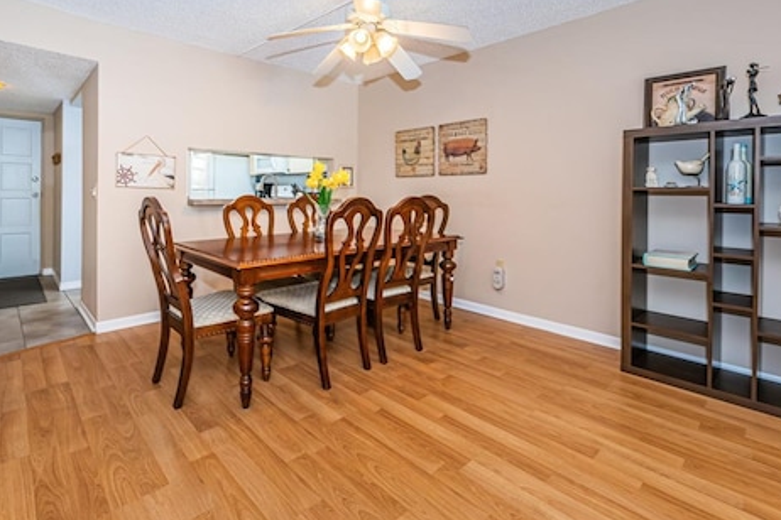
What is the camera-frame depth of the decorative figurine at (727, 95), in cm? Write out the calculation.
Edges: (729, 76), (723, 119)
Real size parallel to the image plane: about 24.3 cm
Size in the image = sqrt((729 - 723)^2 + (119 - 76)^2) = 43 px
Focal length: about 400 px
Depth = focal length * real size / size in the image = 400 * 24.3 / 43 = 226.0 cm
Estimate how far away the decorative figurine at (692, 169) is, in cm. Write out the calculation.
Edges: (674, 165), (707, 165)
Real size parallel to the image plane: about 18.6 cm
Size in the image = 707 - 674 = 33 px
Depth = focal length * real size / size in the image = 400 * 18.6 / 33 = 225.5 cm
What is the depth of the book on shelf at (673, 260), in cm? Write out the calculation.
Edges: (642, 256), (697, 263)
Real size parallel to the image plane: about 31.4 cm
Size in the image = sqrt((697 - 642)^2 + (263 - 256)^2) = 55 px
Depth = focal length * real size / size in the image = 400 * 31.4 / 55 = 228.4 cm
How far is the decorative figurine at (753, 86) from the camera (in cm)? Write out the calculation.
Edges: (754, 62), (754, 117)
Real size parallel to the image plane: about 29.0 cm
Size in the image = 117 - 62 = 55 px
Depth = focal length * real size / size in the image = 400 * 29.0 / 55 = 210.9 cm
